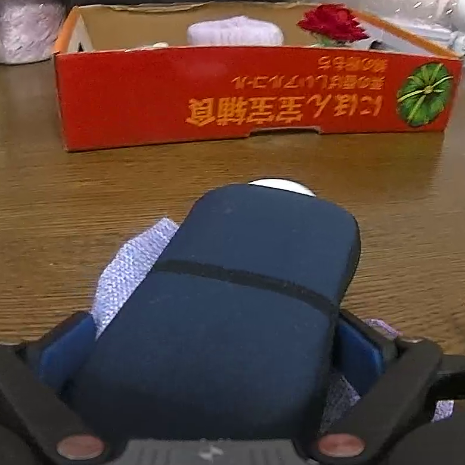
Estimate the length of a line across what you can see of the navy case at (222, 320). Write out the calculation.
Real span ≈ 6.3 cm
Edges: (127, 299), (333, 346)
Span in the image = sqrt((333 - 127)^2 + (346 - 299)^2) = 211 px
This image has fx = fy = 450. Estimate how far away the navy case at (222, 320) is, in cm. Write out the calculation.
Depth = focal length * real span / span in the image = 450 * 6.3 / 211 = 13.4 cm
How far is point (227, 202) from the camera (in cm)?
16.9
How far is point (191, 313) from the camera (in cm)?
12.7
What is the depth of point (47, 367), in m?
0.103
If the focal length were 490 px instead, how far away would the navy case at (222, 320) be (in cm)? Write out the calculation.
Depth = focal length * real span / span in the image = 490 * 6.3 / 211 = 14.6 cm
